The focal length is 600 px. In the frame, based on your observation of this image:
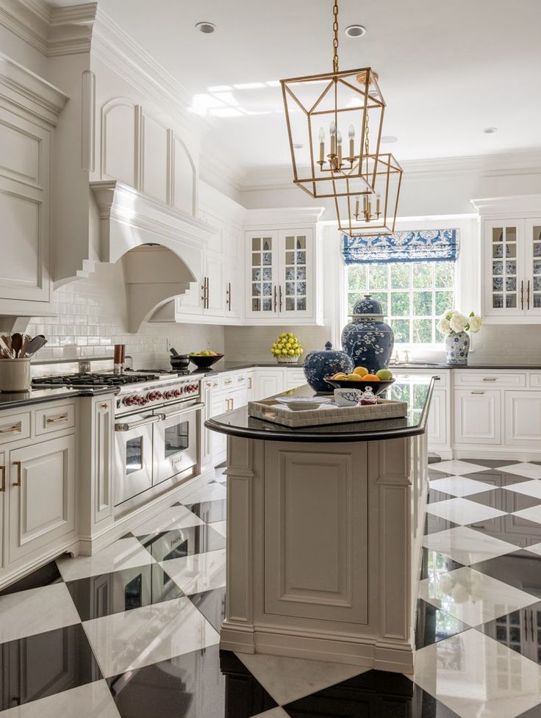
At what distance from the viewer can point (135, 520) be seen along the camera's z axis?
3766mm

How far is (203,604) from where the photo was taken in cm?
268

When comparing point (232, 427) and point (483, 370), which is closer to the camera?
point (232, 427)

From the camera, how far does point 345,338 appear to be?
3564mm

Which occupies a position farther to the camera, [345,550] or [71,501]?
[71,501]

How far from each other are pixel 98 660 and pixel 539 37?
416 centimetres

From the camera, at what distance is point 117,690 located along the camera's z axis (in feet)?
6.64

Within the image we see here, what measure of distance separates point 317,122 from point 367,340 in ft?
8.51

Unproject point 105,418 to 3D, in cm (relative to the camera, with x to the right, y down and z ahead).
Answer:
(-93, 34, 339)

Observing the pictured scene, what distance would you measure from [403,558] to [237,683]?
2.37 ft

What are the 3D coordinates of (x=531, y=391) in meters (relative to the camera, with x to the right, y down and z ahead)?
(2.50, 0.31, 5.76)

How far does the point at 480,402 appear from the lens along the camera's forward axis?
5902mm

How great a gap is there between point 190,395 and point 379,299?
309 centimetres

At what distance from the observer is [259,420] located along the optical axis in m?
2.22

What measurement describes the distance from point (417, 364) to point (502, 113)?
8.14ft

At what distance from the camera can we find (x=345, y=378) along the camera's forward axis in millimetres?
2746

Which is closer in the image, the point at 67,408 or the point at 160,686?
the point at 160,686

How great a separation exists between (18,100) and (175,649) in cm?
276

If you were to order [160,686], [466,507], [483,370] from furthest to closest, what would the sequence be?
[483,370], [466,507], [160,686]

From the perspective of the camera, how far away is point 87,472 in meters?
3.27

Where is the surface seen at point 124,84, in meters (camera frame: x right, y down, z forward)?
(-0.93, -1.75, 3.82)

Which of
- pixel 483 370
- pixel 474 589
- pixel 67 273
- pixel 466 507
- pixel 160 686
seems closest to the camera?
pixel 160 686

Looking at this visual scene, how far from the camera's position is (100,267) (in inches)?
171
